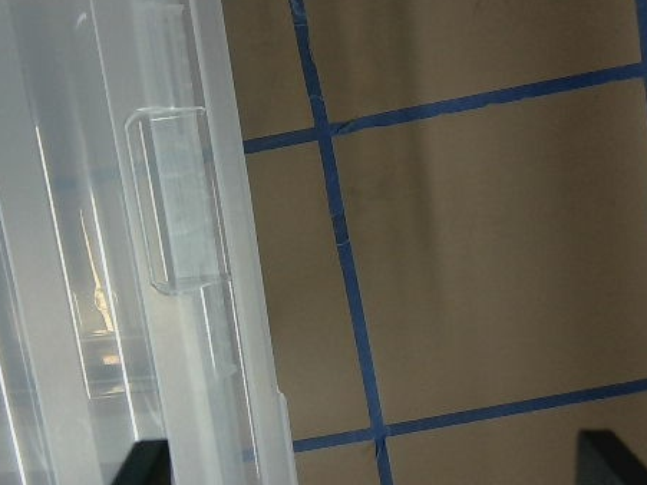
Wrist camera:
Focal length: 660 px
Query: Checking: how far is pixel (301, 449) from my camera right now (cm)? Number only.
Result: 53.3
Query: Using depth, how far is pixel (247, 330) from pixel (571, 148) (cm)? Number only.
Result: 28.6
Query: How far from the camera would you say pixel (247, 330) is (cm)? Number only.
Result: 33.6
Query: Find the distance between pixel (479, 250) and the camera. [cm] Number only.
Result: 49.8
Query: Could you estimate how far pixel (517, 69) is from the camera (cm)? Number only.
Result: 46.8
Query: How far is pixel (477, 85) from where the picture was taken (cm)? Number only.
Result: 47.1
